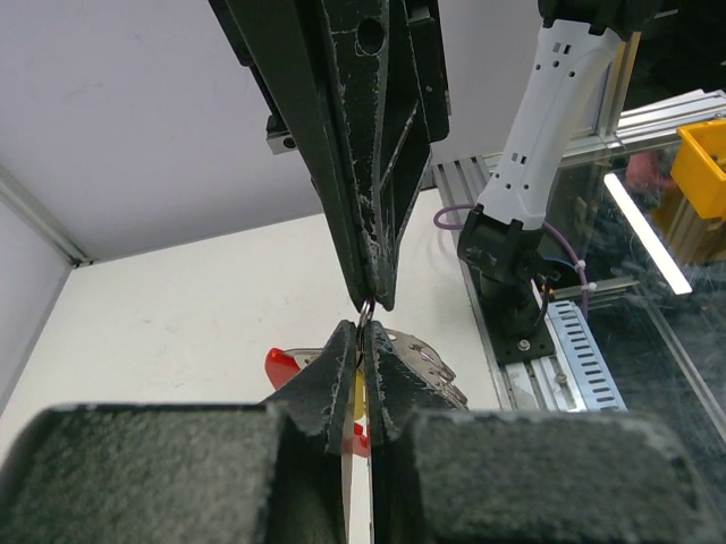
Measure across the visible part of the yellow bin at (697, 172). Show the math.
Physical size ≈ 12.3 cm
Opposite edges: (698, 124), (698, 214)
Size in pixels = 214 − 124 = 90 px
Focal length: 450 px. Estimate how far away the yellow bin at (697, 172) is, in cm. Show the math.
Depth = focal length × physical size / size in pixels = 450 × 12.3 / 90 = 61.5 cm
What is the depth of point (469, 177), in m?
0.753
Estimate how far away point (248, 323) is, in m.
0.658
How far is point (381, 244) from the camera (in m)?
0.139
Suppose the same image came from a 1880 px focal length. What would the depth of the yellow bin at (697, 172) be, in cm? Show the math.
Depth = focal length × physical size / size in pixels = 1880 × 12.3 / 90 = 256.9 cm
